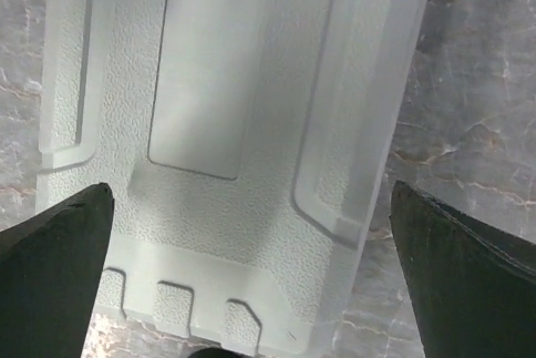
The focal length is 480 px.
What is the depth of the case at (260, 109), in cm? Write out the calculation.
True size ≈ 11.8 cm
Endpoints: (42, 98), (397, 116)
Apparent size = sqrt((397 - 42)^2 + (116 - 98)^2) = 355 px
Distance = focal length * true size / apparent size = 480 * 11.8 / 355 = 16.0 cm
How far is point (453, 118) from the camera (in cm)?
18.6
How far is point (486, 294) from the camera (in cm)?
8.8
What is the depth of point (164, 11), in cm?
14.7
